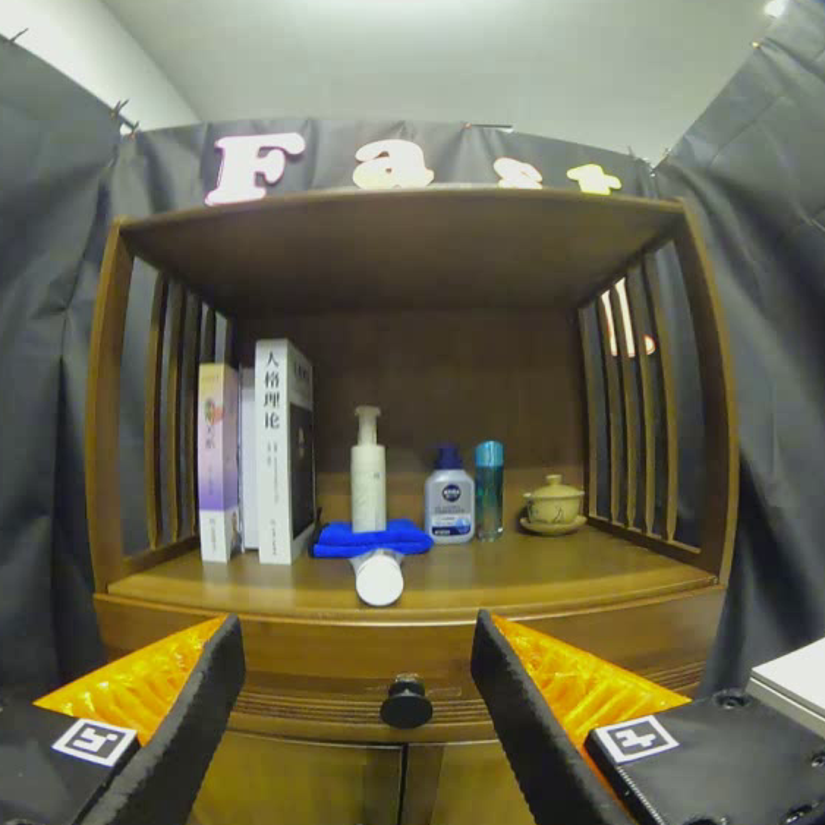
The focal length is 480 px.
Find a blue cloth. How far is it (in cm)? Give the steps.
Position in the image: (337, 542)
Opposite edges: (315, 541), (429, 535)
Size in the image = sqrt((429 - 315)^2 + (541 - 535)^2) = 114 px
Real size: about 12.5 cm
Distance from the camera = focal length * real size / size in the image = 480 * 12.5 / 114 = 52.6 cm
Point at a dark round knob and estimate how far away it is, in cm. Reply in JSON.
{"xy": [403, 708], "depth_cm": 28.3}
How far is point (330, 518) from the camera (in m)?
0.662
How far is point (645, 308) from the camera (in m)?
0.476
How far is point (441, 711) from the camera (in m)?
0.303
